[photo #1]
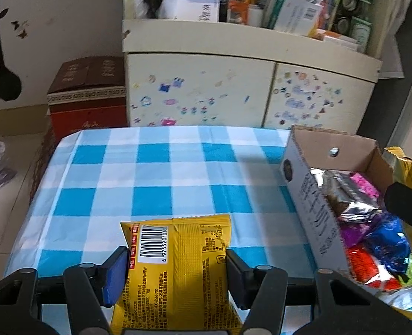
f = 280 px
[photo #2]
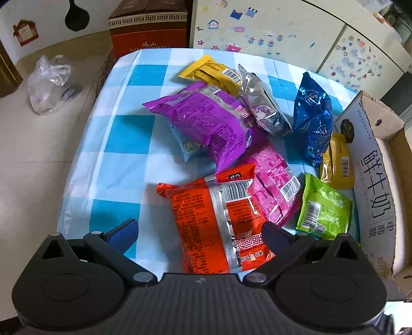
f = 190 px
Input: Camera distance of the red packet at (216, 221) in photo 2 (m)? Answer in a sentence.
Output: Along the camera's viewing axis, the red packet at (216, 221) in photo 2 is 0.15 m out.
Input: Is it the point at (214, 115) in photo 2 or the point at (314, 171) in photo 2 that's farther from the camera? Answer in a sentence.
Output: Comparing the point at (214, 115) in photo 2 with the point at (314, 171) in photo 2, the object at greater depth is the point at (314, 171) in photo 2.
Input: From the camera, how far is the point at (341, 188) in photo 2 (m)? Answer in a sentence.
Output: The distance from the camera to the point at (341, 188) in photo 2 is 0.21 m.
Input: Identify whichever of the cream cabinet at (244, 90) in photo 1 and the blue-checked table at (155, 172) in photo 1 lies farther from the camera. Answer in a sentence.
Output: For the cream cabinet at (244, 90) in photo 1 versus the blue-checked table at (155, 172) in photo 1, the deeper object is the cream cabinet.
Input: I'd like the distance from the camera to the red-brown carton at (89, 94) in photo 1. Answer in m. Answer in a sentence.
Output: Seen from the camera, the red-brown carton at (89, 94) in photo 1 lies at a depth of 0.62 m.
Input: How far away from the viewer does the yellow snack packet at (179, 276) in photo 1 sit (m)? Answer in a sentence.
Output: Relative to the camera, the yellow snack packet at (179, 276) in photo 1 sits at a depth of 0.12 m.
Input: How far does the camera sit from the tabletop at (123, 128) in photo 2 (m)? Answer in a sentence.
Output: The depth of the tabletop at (123, 128) in photo 2 is 0.21 m.
